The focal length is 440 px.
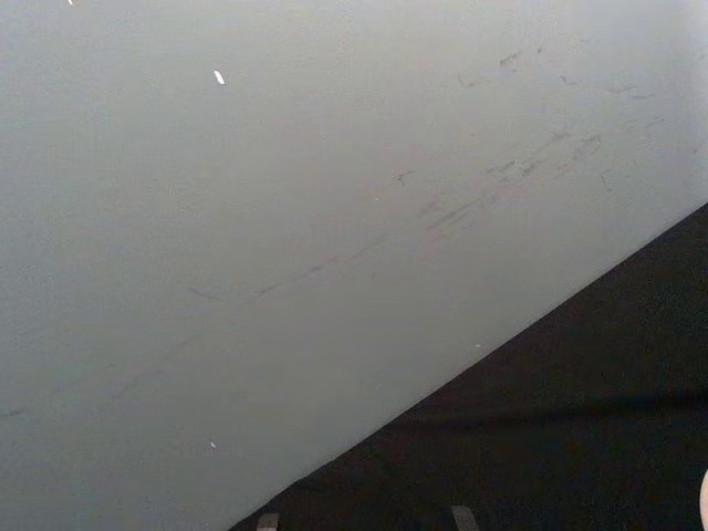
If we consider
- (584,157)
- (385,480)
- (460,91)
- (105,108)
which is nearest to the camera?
(105,108)

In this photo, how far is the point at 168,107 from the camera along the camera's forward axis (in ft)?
1.144

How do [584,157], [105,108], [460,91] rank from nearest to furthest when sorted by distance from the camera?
[105,108]
[460,91]
[584,157]

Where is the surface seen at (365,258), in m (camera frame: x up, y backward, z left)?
(0.001, -0.428, -0.010)

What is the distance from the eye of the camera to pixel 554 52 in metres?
0.468

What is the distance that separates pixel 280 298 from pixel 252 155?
130mm

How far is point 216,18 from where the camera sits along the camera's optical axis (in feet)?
1.148

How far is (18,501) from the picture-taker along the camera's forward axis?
0.362m

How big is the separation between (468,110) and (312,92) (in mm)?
165

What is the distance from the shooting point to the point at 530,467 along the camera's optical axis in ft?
1.110

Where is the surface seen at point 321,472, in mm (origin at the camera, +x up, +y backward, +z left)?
(-214, -434, 35)

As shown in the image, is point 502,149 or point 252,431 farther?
point 502,149

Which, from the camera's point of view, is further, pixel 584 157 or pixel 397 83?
pixel 584 157

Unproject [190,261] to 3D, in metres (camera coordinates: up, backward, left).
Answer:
(-0.002, -0.373, 0.141)

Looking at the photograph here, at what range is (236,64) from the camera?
359mm

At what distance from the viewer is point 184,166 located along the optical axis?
0.358m

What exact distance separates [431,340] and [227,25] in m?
0.355

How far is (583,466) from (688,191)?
0.453 m

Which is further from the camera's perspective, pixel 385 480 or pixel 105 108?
pixel 385 480

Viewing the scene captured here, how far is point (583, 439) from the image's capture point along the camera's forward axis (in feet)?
1.125

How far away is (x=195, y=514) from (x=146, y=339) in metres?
0.182

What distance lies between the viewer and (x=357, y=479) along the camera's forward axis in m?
0.402

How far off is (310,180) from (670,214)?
49.6 cm
